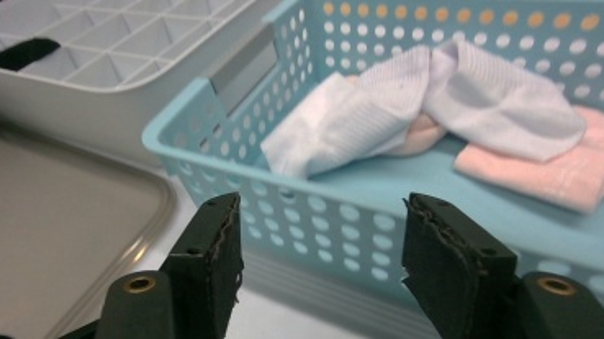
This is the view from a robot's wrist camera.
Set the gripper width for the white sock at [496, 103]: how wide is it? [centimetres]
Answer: about 6.0 cm
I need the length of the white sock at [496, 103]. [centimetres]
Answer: about 10.1 cm
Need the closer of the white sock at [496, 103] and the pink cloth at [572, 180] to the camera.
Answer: the pink cloth
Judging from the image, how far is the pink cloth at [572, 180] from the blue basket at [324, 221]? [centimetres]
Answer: about 15.3 cm
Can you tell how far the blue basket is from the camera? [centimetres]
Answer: about 16.6 cm
